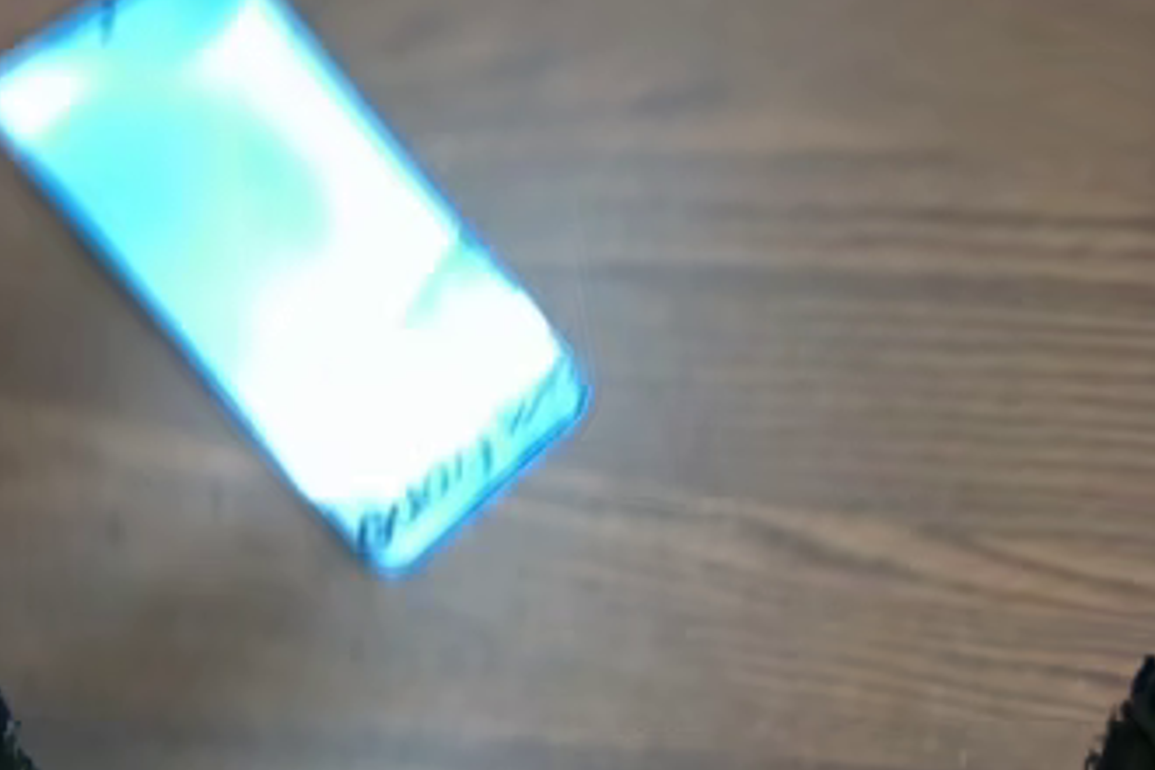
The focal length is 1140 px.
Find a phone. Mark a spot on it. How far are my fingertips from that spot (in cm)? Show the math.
Where the fingertips would meet: pixel (565, 747), depth ≈ 9.5 cm
Phone: pixel (180, 117), depth ≈ 28.4 cm
Forward = object depth - fingertip depth = 28.4 - 9.5 = 18.9 cm
Right of the fingertips ≈ -9.8 cm
Down from the fingertips ≈ -9.1 cm
Straight-line distance = sqrt(forward^2 + right^2 + down^2) = sqrt(18.9^2 + (-9.8)^2 + (-9.1)^2) = 23.2 cm
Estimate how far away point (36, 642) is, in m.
0.273
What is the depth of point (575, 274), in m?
0.324
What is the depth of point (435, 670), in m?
0.302
